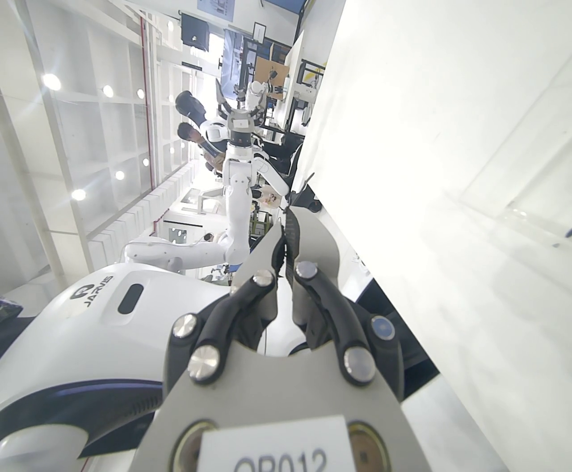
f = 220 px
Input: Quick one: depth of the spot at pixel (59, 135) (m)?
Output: 2.767
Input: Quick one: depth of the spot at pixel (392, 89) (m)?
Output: 0.308
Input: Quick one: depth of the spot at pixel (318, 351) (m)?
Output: 0.062
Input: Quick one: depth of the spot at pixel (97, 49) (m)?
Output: 3.341
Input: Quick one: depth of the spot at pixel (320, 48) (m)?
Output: 2.788
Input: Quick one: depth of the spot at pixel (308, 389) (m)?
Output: 0.053
